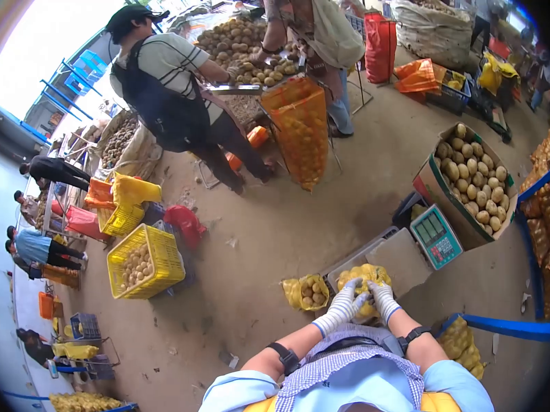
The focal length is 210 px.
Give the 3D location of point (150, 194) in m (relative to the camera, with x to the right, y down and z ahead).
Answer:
(-0.998, -0.098, 1.487)

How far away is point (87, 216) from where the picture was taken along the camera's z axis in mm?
1664

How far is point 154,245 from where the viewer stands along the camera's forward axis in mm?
1066

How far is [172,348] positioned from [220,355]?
459 millimetres

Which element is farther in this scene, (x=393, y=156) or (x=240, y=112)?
(x=240, y=112)

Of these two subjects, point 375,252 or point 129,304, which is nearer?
point 375,252

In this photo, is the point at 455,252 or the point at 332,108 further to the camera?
the point at 332,108

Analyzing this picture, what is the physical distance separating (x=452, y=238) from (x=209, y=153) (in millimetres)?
1238

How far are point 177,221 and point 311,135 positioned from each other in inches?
45.82

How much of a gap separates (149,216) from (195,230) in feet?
1.373

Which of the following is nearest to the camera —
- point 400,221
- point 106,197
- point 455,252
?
point 455,252

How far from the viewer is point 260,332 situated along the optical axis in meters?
1.207

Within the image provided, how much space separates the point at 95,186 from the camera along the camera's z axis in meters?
1.382

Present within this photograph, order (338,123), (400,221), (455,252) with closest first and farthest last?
(455,252) < (400,221) < (338,123)

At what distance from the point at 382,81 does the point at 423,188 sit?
1.328m

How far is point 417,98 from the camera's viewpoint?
4.458 feet

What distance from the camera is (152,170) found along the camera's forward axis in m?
1.981

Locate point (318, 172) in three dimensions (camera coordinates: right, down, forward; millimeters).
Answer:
(279, -216, 1326)

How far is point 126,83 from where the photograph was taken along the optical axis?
0.612m

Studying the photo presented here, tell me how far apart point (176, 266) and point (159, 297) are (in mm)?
601

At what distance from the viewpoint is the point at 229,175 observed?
1.408m

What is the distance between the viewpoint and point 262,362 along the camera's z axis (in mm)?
322

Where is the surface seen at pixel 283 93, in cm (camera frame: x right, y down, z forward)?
(5.2, -62.7, 105.1)
